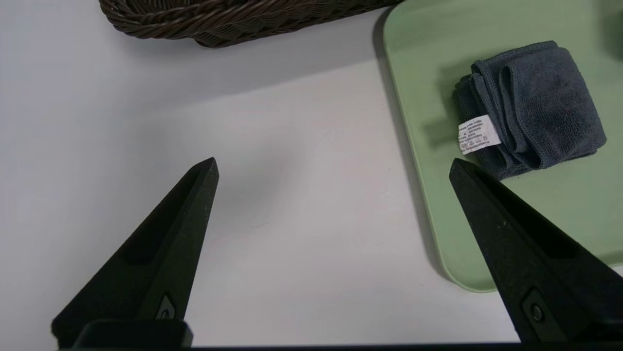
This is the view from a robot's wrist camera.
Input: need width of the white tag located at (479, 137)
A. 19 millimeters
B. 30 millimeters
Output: B
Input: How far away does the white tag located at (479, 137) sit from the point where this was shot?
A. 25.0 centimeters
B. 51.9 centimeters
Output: A
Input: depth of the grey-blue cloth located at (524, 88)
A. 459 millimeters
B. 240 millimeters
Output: B
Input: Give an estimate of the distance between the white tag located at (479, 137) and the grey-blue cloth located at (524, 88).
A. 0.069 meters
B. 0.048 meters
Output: B
